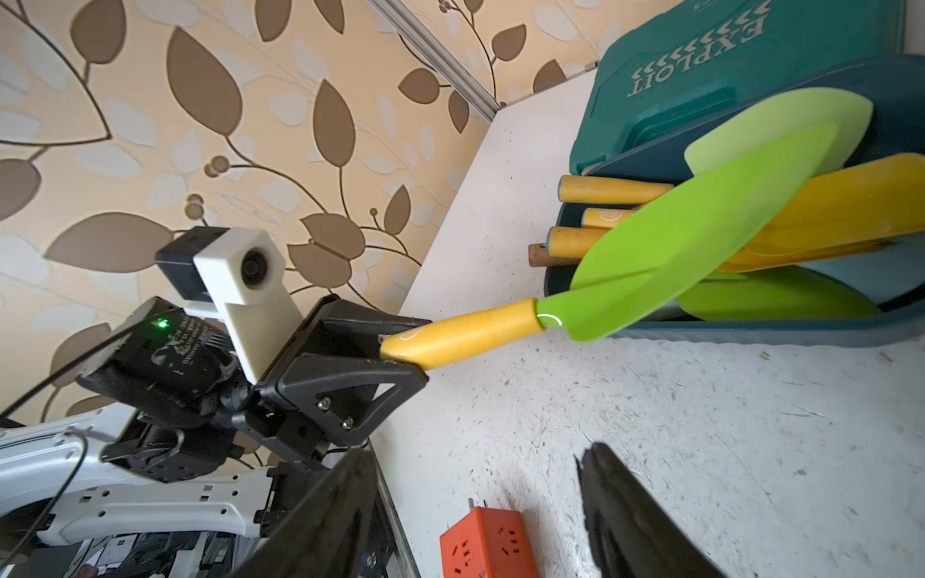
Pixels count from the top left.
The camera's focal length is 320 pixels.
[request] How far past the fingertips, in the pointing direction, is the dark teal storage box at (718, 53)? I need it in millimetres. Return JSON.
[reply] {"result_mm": 268}
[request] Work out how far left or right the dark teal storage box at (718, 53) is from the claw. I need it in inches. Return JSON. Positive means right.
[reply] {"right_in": 8.2}
